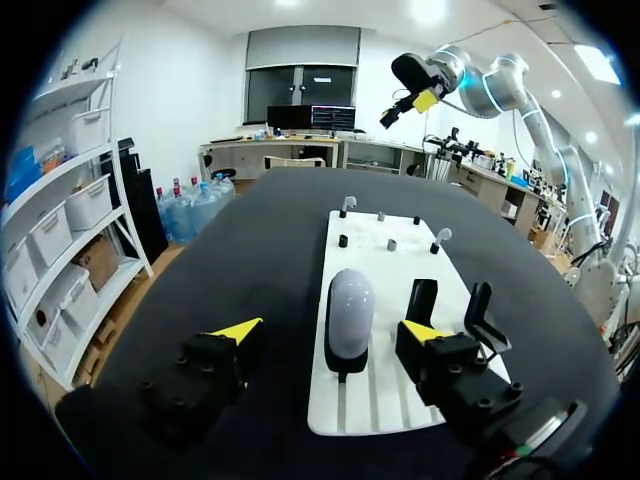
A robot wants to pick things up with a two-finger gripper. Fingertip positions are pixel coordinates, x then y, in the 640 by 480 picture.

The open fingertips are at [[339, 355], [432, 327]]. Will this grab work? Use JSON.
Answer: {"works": false, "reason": "slips"}

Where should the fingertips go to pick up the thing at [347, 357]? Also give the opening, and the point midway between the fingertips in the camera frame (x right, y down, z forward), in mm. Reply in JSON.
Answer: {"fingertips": [[309, 324], [383, 327]], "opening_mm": 46, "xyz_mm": [11, 51, 122]}

